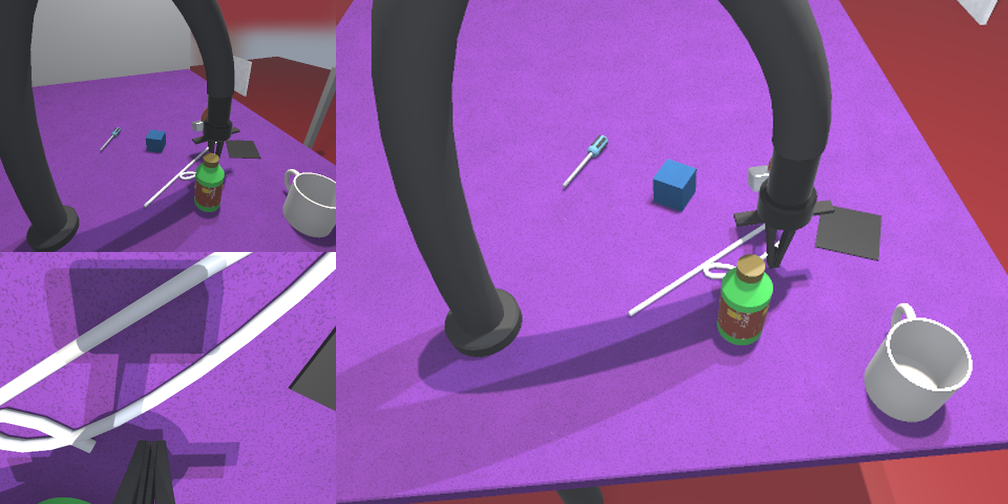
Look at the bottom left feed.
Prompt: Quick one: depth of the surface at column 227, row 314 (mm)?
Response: 83

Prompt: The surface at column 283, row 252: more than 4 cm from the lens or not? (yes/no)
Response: yes

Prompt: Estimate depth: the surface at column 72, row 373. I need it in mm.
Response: 92

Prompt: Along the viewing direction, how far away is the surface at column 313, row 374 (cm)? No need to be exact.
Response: 9

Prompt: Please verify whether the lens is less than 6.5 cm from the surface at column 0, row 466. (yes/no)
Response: no

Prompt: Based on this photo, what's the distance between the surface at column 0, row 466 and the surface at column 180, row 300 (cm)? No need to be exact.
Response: 14

